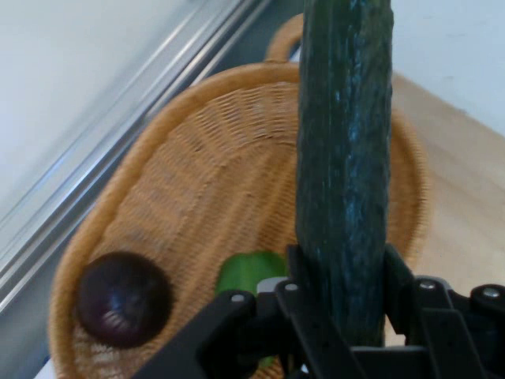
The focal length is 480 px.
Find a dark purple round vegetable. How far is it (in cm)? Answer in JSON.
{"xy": [122, 298], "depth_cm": 38.4}
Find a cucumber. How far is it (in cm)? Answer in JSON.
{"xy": [345, 158], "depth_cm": 15.7}
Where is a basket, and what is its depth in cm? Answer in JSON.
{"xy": [190, 190], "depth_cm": 49.0}
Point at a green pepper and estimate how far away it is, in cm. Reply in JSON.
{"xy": [248, 272], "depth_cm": 38.2}
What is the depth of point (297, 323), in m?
0.114
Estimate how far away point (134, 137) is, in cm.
57.2
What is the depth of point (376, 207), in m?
0.160
